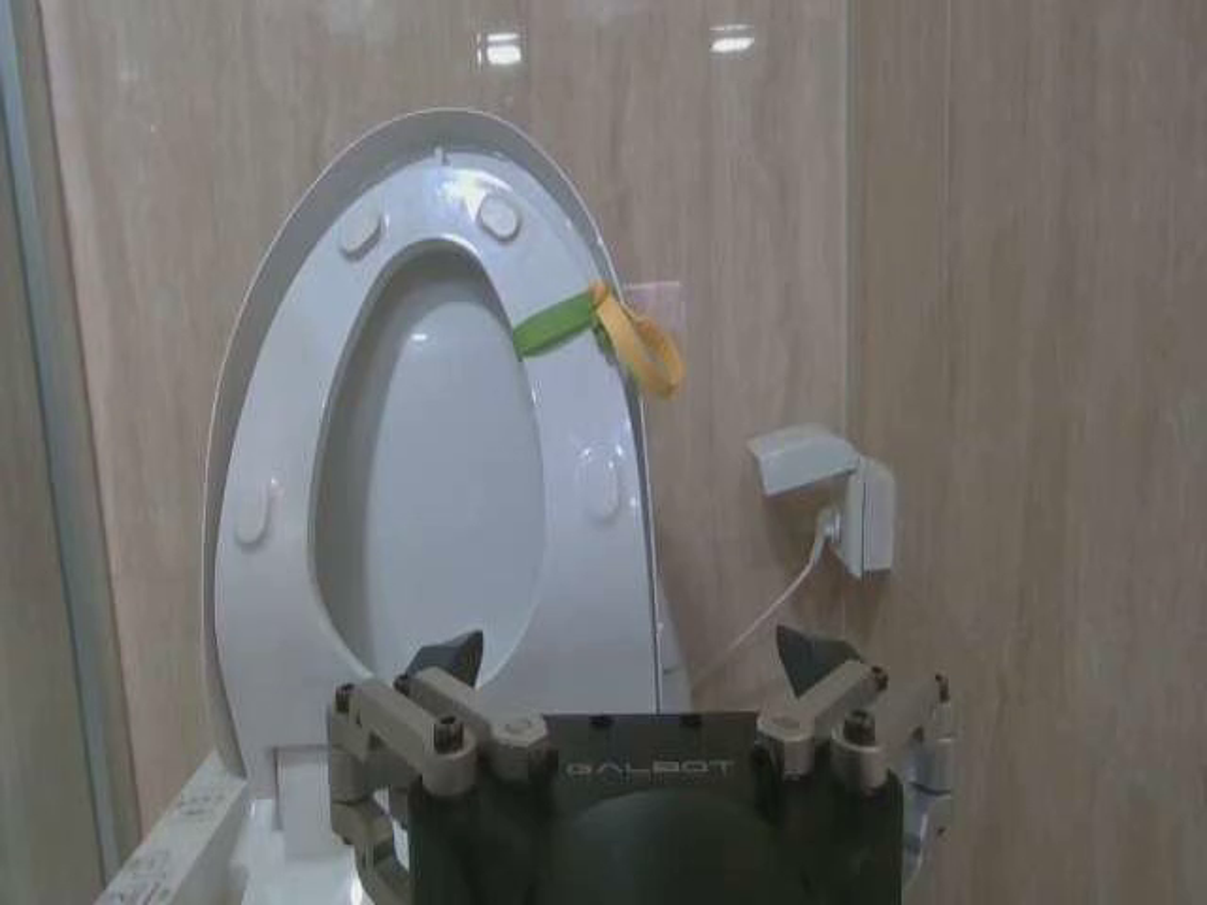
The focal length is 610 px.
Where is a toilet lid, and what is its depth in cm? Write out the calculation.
Location: (417, 485)
Edge pixels: (207, 463), (639, 424)
Size in the image = √((639 − 207)² + (463 − 424)²) = 434 px
Physical size ≈ 38.4 cm
Distance = focal length × physical size / size in the image = 610 × 38.4 / 434 = 54.0 cm
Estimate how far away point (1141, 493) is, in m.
0.385
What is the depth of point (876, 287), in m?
0.753
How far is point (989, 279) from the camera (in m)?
0.532
